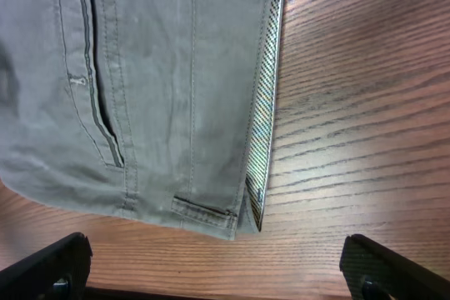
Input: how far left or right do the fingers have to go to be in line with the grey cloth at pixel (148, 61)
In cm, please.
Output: Left: 4.6 cm.
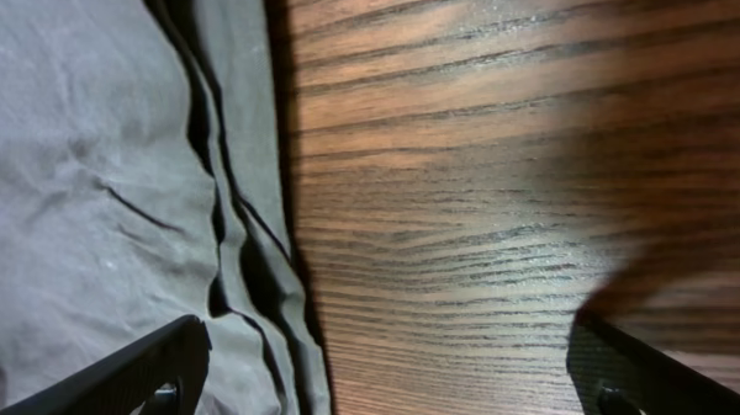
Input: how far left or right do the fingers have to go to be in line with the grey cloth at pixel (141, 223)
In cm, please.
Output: Left: 8.4 cm.
